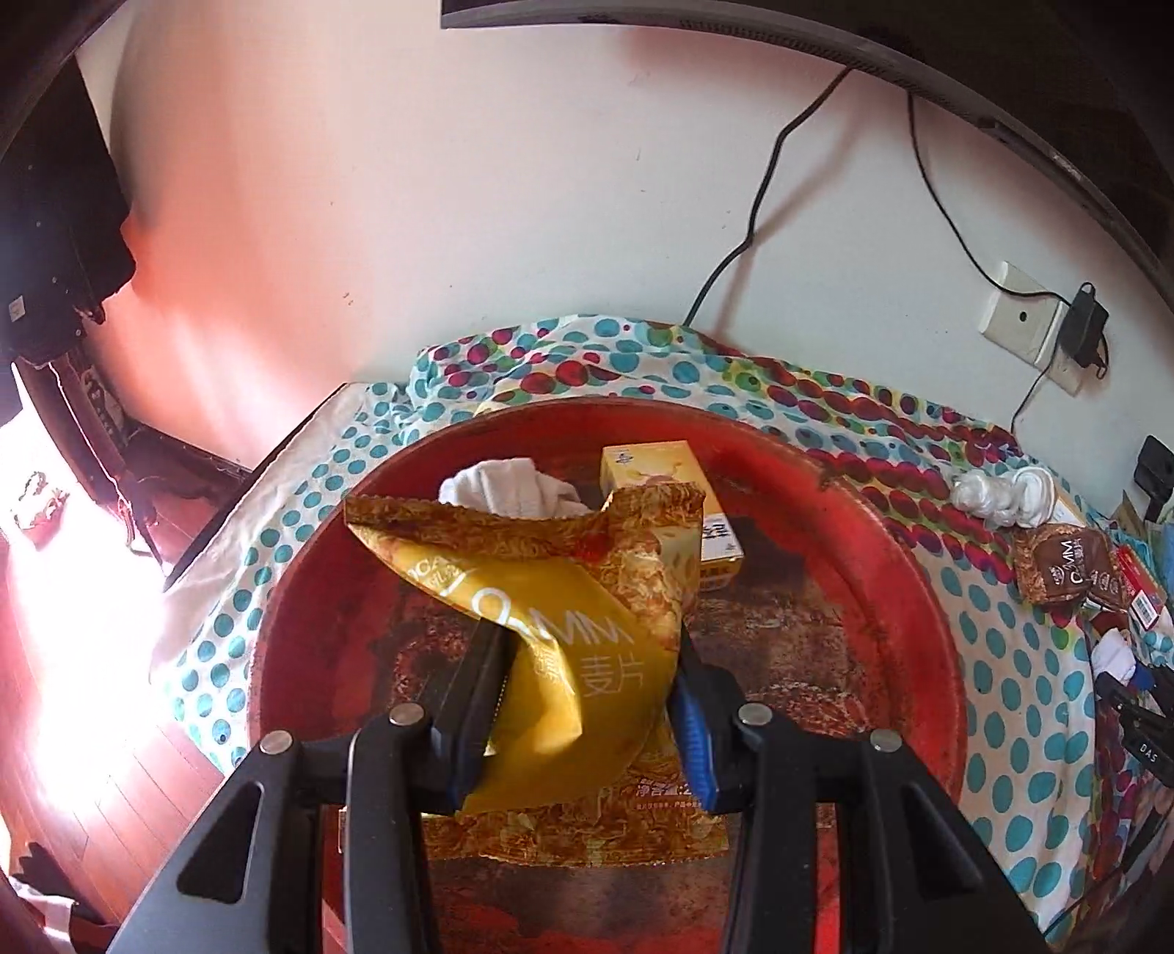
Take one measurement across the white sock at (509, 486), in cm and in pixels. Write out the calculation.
Actual size ~ 6.6 cm
Endpoints: (442, 482), (576, 491)
Size in the image = sqrt((576 - 442)**2 + (491 - 482)**2) = 134 px
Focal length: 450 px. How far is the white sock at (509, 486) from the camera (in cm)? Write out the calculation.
Depth = focal length * actual size / size in the image = 450 * 6.6 / 134 = 22.2 cm
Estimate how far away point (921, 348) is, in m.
0.33
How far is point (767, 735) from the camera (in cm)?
7.0
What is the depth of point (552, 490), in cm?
21.6
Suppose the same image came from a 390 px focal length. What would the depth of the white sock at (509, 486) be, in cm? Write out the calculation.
Depth = focal length * actual size / size in the image = 390 * 6.6 / 134 = 19.2 cm
